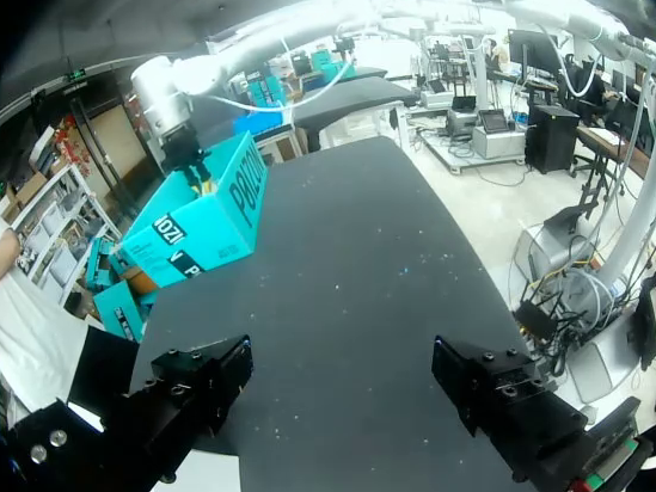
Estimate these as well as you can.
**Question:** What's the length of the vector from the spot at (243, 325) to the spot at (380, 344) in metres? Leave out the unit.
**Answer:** 0.221

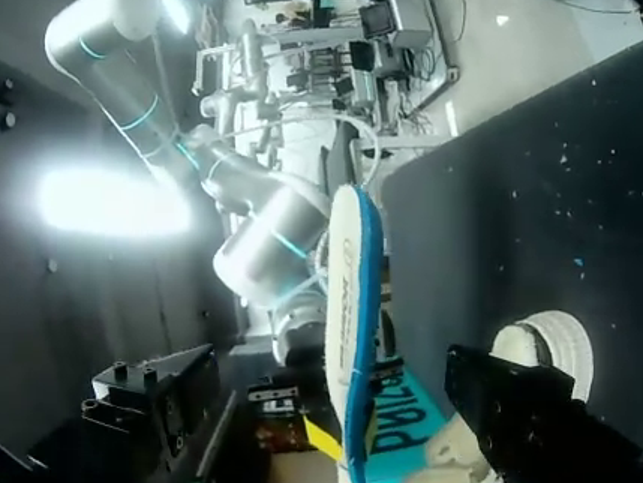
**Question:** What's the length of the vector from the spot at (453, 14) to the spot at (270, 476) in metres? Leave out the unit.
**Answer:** 4.986

